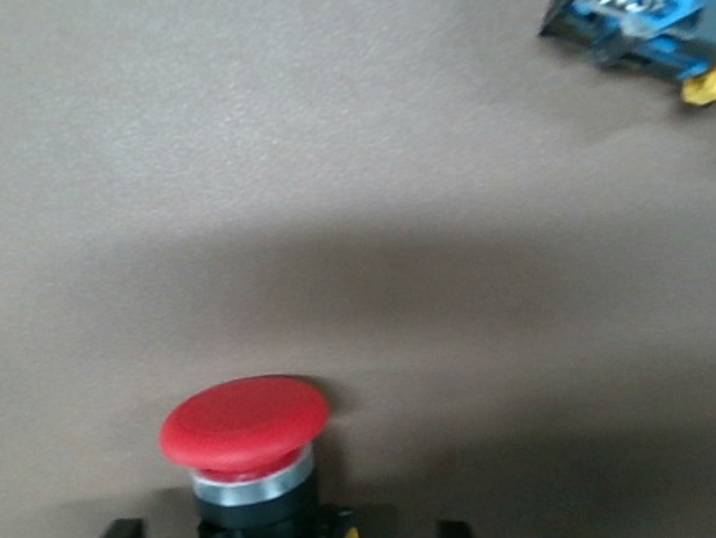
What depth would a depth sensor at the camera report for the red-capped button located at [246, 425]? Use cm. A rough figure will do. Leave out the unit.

14

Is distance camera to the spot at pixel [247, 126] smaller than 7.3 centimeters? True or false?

False.

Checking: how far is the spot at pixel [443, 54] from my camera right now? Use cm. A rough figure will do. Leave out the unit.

15

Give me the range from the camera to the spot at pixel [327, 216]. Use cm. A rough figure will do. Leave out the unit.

16

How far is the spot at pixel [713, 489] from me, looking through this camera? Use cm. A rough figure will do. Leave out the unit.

17

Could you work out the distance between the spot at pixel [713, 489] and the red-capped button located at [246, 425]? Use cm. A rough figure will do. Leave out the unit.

13

